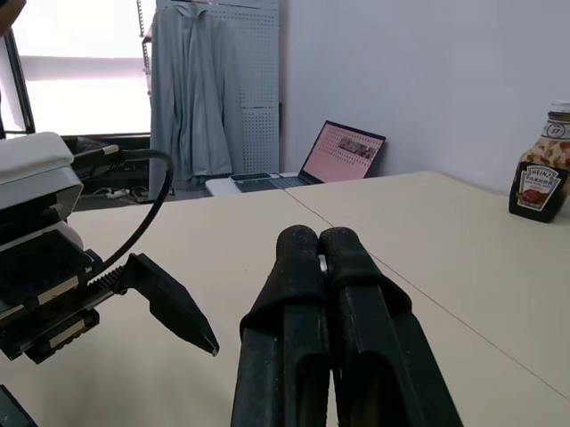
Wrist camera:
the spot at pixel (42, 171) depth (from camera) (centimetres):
15.1
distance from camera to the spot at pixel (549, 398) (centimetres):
26.8
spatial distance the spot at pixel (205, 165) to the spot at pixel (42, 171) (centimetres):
130.9
